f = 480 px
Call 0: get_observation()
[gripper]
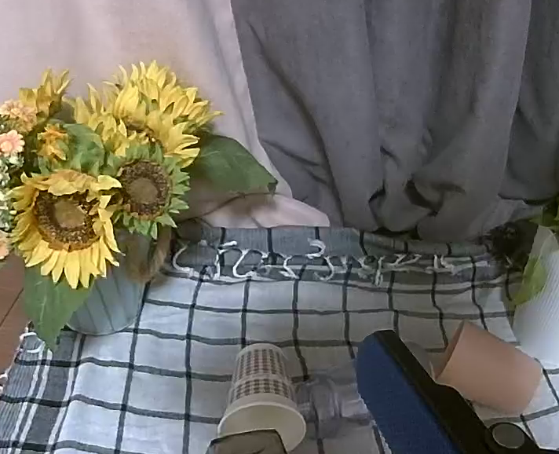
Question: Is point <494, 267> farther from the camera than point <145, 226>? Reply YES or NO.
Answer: YES.

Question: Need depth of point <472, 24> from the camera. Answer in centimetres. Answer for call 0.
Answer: Approx. 45.0cm.

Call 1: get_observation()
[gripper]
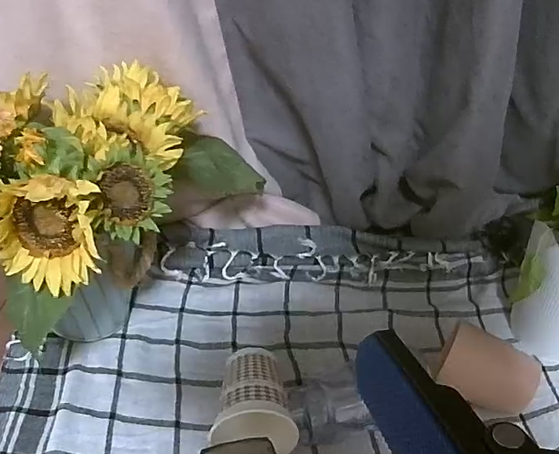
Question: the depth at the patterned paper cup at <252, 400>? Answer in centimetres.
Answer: Approx. 36.2cm.

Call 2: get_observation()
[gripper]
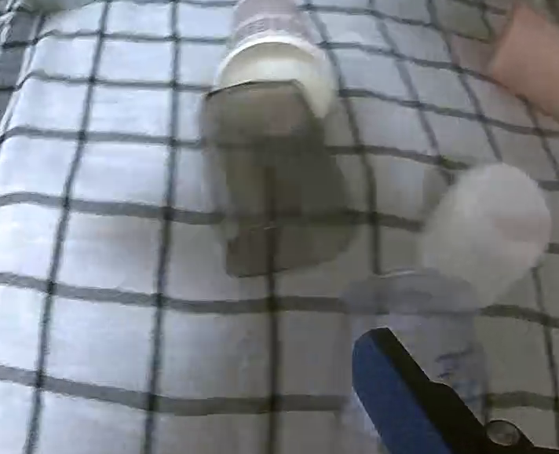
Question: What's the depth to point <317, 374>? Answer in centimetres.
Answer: Approx. 23.7cm.

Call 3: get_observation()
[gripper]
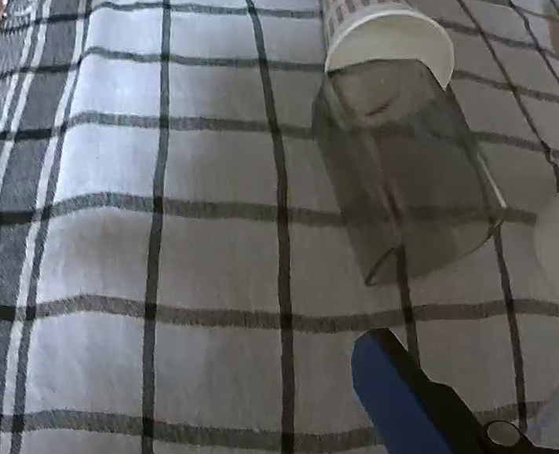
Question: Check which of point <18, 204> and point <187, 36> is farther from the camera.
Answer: Point <187, 36>.

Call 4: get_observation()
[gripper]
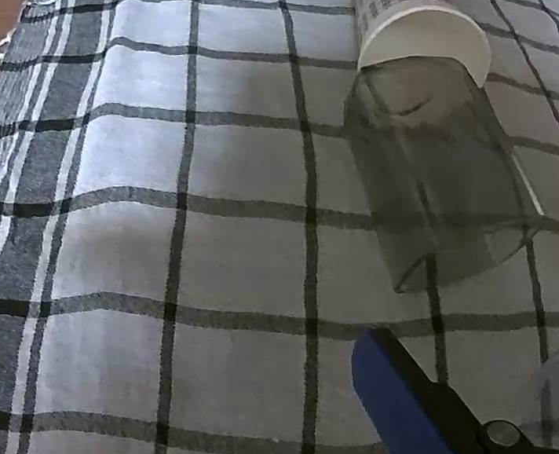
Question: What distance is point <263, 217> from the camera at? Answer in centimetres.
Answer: Approx. 22.2cm.

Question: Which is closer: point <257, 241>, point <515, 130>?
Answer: Point <257, 241>.

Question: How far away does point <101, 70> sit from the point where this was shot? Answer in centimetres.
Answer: Approx. 25.2cm.

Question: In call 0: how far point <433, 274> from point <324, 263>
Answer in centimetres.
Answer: Approx. 15.3cm.

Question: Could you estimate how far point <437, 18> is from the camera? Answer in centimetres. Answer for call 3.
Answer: Approx. 32.5cm.

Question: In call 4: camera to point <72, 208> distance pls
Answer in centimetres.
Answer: Approx. 21.4cm.

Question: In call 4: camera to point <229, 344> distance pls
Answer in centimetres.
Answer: Approx. 19.5cm.

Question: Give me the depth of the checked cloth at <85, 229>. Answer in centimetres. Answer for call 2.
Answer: Approx. 25.6cm.

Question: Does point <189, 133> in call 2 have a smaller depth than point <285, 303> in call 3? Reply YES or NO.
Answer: NO.

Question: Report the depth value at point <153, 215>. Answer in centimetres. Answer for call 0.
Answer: Approx. 35.0cm.

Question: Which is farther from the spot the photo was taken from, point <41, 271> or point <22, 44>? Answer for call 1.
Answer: Point <22, 44>.

